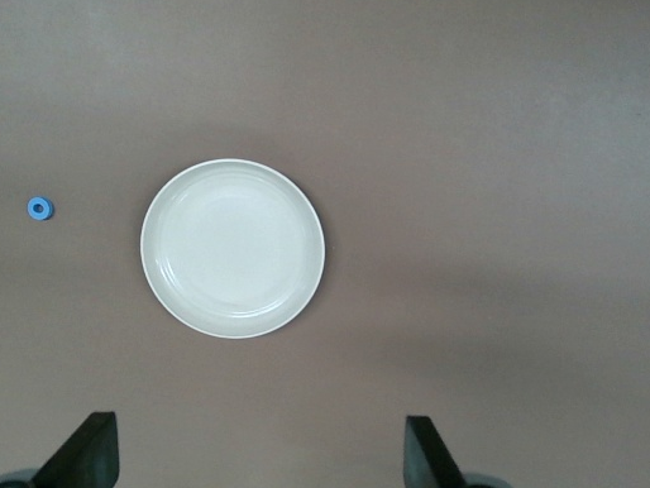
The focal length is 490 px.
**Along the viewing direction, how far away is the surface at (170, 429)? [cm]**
Estimated at 59.5 cm.

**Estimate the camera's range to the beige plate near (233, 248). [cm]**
The depth is 54.4 cm.

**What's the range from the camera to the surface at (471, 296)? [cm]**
Its depth is about 56.9 cm.

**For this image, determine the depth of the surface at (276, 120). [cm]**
I'd say 52.0 cm.

